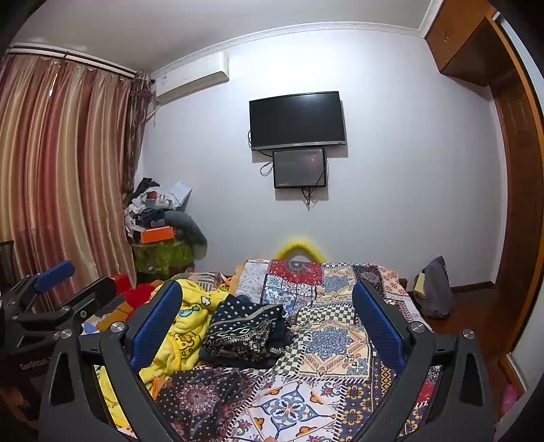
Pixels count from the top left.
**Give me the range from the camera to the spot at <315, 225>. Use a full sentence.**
Seen from the camera, the spot at <315, 225> lies at a depth of 1.62 metres.

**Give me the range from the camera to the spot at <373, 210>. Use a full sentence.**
Seen from the camera, the spot at <373, 210> lies at a depth of 1.46 metres.

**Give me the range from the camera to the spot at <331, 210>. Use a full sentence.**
Seen from the camera, the spot at <331, 210> lies at a depth of 1.56 metres.

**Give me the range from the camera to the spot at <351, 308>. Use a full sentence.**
Seen from the camera, the spot at <351, 308> lies at a depth of 0.65 metres.

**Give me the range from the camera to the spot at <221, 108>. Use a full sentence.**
Seen from the camera, the spot at <221, 108> lies at a depth of 1.67 metres.

